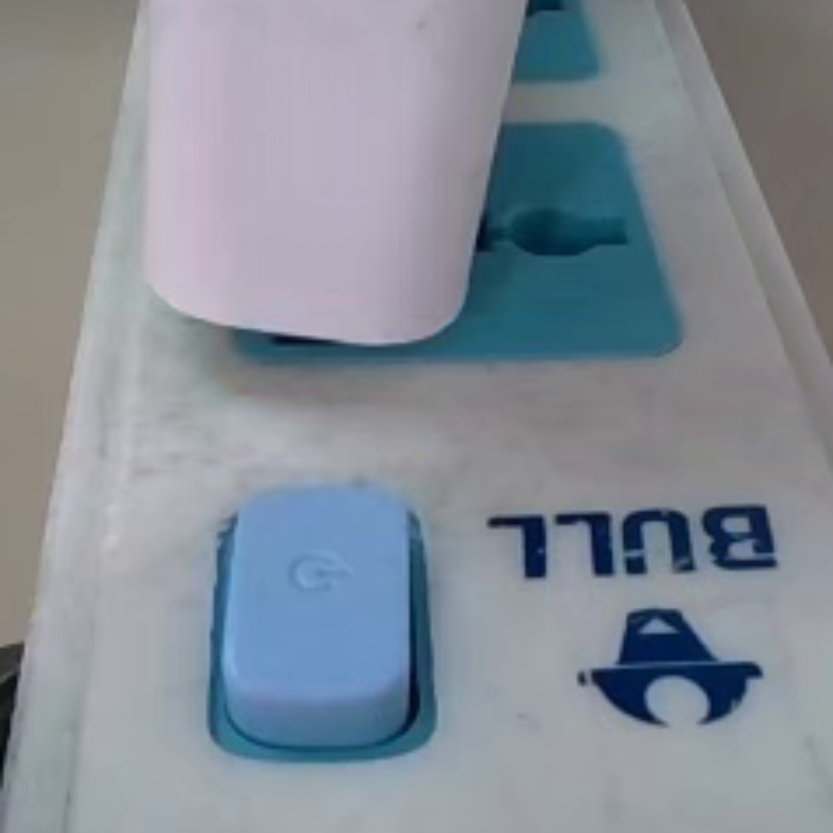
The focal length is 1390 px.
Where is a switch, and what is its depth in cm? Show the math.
Pixel: (309, 621)
Endpoints: (214, 618), (421, 624)
Size in pixels = sqrt((421 - 214)^2 + (624 - 618)^2) = 207 px
Physical size: about 1.1 cm
Depth = focal length * physical size / size in pixels = 1390 * 1.1 / 207 = 7.4 cm
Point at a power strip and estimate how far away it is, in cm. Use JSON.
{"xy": [488, 649], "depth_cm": 7.9}
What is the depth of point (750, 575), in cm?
8.2
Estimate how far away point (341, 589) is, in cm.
7.8
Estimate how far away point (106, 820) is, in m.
0.071
